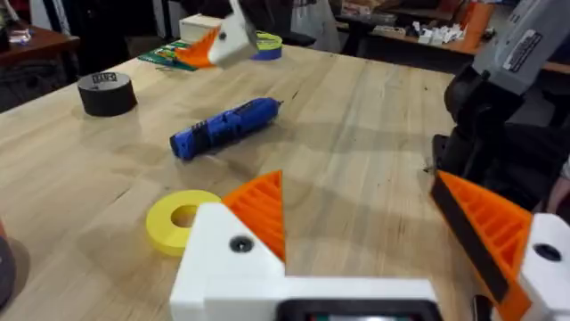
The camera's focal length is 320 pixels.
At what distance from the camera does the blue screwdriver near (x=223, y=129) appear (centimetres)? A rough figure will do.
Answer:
50
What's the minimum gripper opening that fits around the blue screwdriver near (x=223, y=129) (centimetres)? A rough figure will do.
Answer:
5
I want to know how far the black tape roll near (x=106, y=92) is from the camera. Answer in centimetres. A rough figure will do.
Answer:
54
